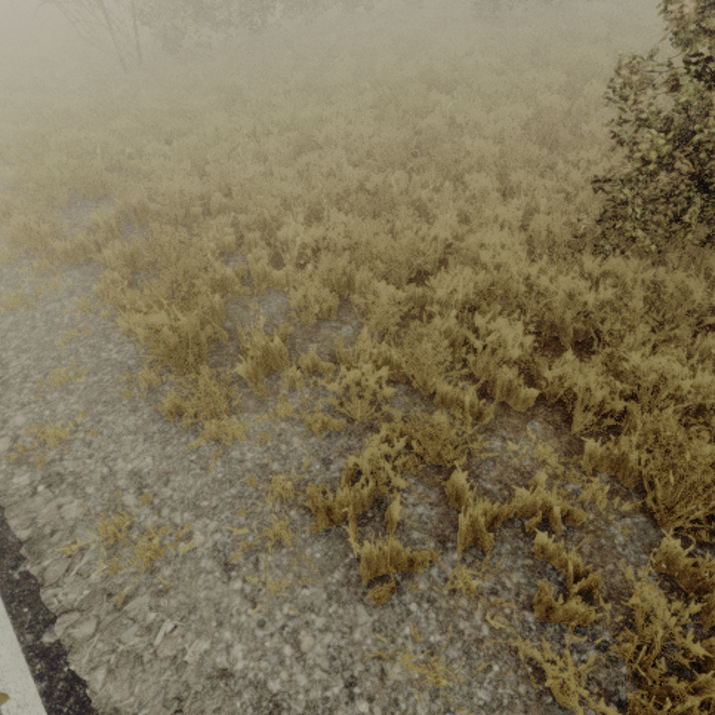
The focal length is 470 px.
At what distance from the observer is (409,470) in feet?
11.7

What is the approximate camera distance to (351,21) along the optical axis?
53.9ft

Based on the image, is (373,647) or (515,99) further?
(515,99)

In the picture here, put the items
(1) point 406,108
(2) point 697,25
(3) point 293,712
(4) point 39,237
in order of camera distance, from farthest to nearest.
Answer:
(1) point 406,108, (4) point 39,237, (2) point 697,25, (3) point 293,712

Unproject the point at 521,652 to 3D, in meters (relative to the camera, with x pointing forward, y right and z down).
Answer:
(2.66, 0.88, 1.59)

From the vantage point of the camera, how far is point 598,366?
4008mm

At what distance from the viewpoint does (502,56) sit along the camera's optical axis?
1154 centimetres

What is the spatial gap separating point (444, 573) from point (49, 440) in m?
3.21

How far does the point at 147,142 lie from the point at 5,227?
4216 mm

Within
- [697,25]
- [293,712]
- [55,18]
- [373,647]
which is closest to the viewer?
[293,712]

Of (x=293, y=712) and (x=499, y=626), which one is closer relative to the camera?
(x=293, y=712)

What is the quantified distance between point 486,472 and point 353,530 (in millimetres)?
1126

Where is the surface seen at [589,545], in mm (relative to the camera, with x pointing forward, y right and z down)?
(3156, 1479, 1199)

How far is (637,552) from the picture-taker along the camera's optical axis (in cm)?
312

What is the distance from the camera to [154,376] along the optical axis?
14.1 ft

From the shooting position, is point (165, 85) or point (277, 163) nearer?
point (277, 163)

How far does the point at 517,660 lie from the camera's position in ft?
8.89

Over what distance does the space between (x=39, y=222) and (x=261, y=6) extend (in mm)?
12233

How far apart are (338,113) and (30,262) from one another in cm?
628

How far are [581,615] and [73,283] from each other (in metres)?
6.04

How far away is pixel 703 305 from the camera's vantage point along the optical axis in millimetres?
4610

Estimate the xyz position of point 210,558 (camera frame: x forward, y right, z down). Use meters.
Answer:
(3.16, -0.98, 1.34)

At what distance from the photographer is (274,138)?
8.33 m
